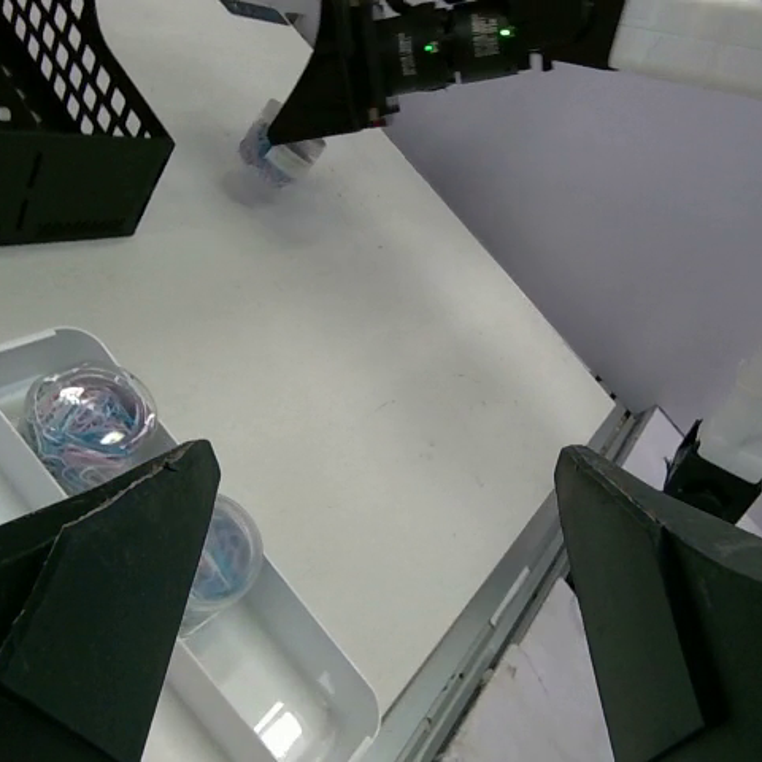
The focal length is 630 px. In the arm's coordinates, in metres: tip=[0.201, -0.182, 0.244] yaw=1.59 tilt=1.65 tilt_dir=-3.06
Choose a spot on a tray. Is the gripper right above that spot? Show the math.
Tray: at (264, 678)
Going straight down, the gripper lands at: (111, 713)
Gap right in the picture ≈ 0.071 m
Gap up in the picture ≈ 0.031 m
Picture right, in the arm's axes = (cos(yaw), sin(yaw)) = (cos(1.59), sin(1.59)) = (-0.019, 1.000)
Picture up, in the arm's axes = (-sin(yaw), cos(yaw)) = (-1.000, -0.019)
Move = gap right × picture right + gap up × picture up = 0.071 × (-0.019, 1.000) + 0.031 × (-1.000, -0.019) = (-0.032, 0.070) m
Goal = tip + move = (0.201, -0.182) + (-0.032, 0.070) = (0.169, -0.112) m
Distance to move = √((-0.032)² + 0.070²) = 0.077 m
Lined up (within 0.02 m)? 0.077 ≥ 0.02, so no
